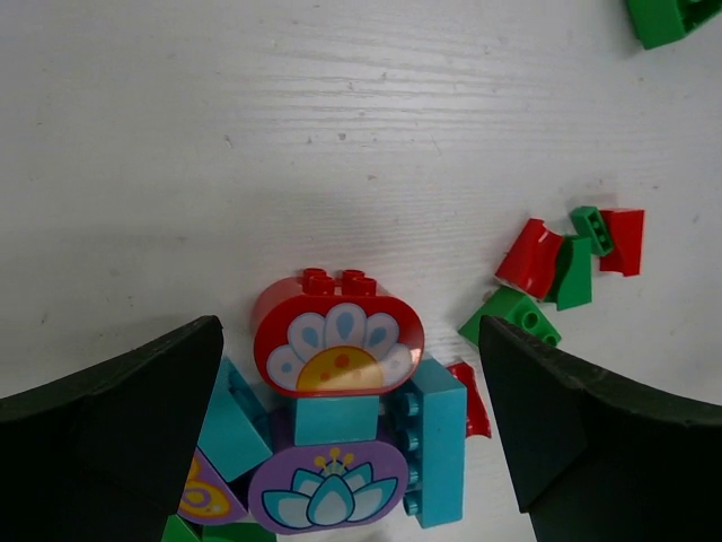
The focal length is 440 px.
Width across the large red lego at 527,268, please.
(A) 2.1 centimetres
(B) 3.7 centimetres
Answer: (A) 2.1 centimetres
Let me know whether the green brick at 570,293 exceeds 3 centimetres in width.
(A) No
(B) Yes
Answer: (A) No
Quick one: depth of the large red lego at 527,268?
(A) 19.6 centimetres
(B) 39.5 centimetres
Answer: (A) 19.6 centimetres
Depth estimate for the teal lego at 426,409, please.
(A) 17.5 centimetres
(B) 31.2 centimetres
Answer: (A) 17.5 centimetres
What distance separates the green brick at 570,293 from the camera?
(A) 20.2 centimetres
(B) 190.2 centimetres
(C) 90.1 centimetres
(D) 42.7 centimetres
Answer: (A) 20.2 centimetres
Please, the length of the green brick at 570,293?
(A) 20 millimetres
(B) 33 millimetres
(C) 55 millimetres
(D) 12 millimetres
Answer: (B) 33 millimetres
